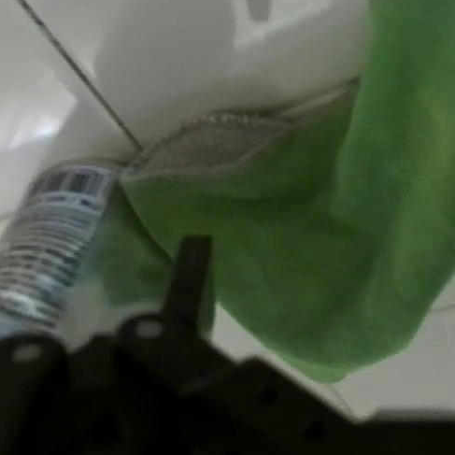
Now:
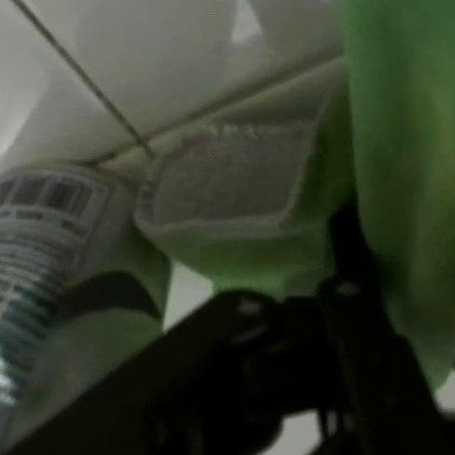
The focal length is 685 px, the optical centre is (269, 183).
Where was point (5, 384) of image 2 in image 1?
[42, 317]
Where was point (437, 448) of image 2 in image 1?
on the gripper
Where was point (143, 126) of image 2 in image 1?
[144, 134]
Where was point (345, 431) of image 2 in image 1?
on the gripper
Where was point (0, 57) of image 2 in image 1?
[35, 79]
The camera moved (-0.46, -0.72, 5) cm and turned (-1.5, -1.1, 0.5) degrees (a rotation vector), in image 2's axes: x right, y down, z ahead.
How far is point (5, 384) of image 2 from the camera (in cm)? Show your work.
Same point in image 1: (42, 317)
Lens distortion: small
Without the rotation = (42, 317) rotated by (1.5, 1.1, -0.5) degrees = (59, 300)
Disparity in y = 300 - 384 = -84 px
Pixels from centre = 300 - 183 = 117 px
Depth = (focal length * move down - pixels from centre * move ahead) / disparity = (685 * (-0.72) - 117 * 5) / (-84) = (-493.2 - 585) / (-84) = -1078.2 / (-84) = 12.8 cm
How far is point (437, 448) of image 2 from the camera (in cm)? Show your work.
Same point in image 1: it moves with the camera, so can't triangulate
Estimated depth ≈ 7.9 cm
